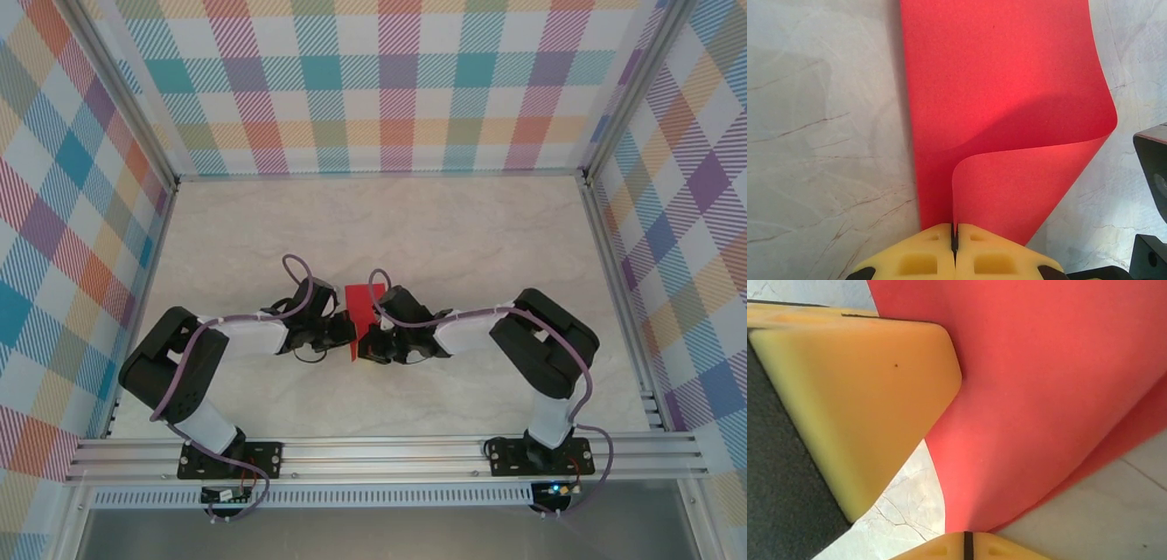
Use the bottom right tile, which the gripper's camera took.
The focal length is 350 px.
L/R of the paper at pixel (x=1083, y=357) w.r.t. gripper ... Right
